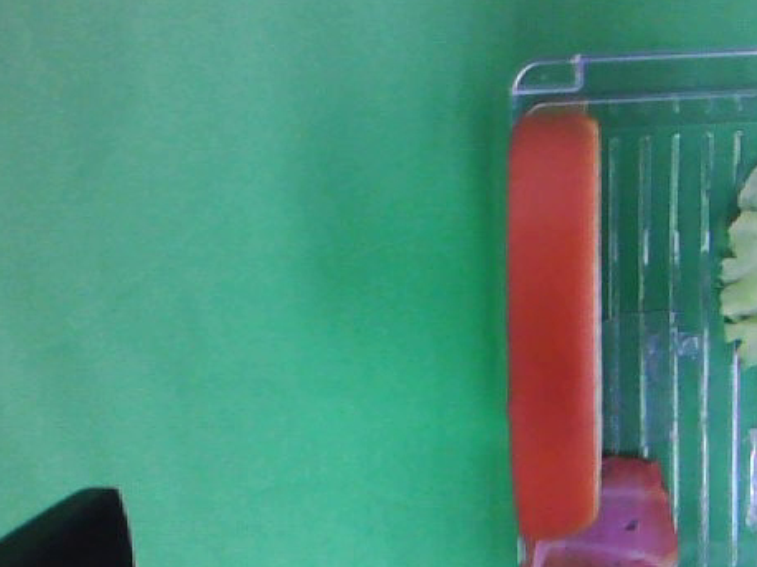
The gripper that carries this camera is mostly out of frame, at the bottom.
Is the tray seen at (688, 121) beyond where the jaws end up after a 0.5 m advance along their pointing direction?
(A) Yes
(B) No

B

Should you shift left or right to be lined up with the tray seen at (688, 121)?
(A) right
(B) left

A

